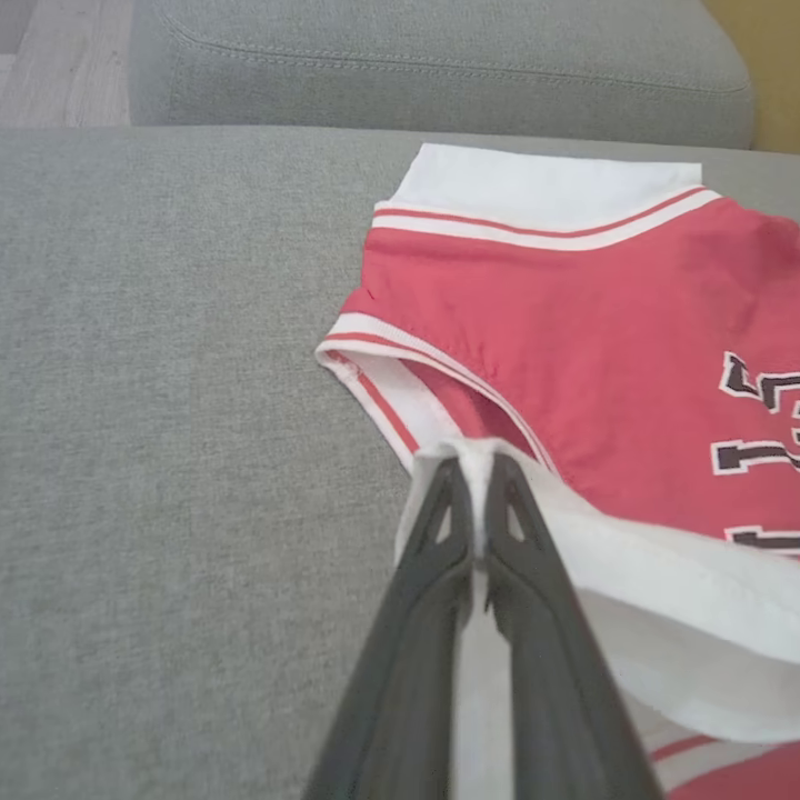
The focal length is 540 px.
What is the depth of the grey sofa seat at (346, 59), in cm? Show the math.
True span ≈ 54.0 cm
Opposite edges: (130, 51), (746, 75)
Span in the image = √((746 − 130)² + (75 − 51)²) = 616 px
Depth = focal length × true span ÷ span in the image = 540 × 54.0 ÷ 616 = 47.3 cm
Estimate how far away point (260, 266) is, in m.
0.21
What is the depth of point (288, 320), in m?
0.20
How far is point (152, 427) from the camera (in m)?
0.17
